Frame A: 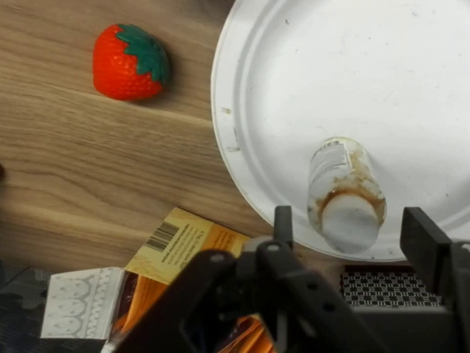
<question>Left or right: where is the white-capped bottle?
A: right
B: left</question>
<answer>A: right</answer>
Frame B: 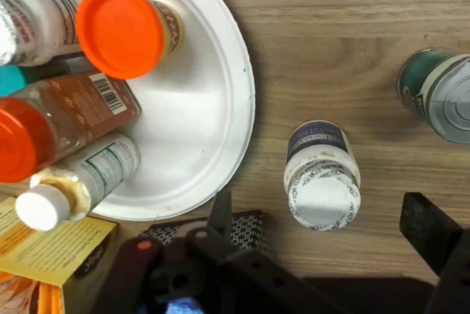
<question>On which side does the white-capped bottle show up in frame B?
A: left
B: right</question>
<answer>B: right</answer>
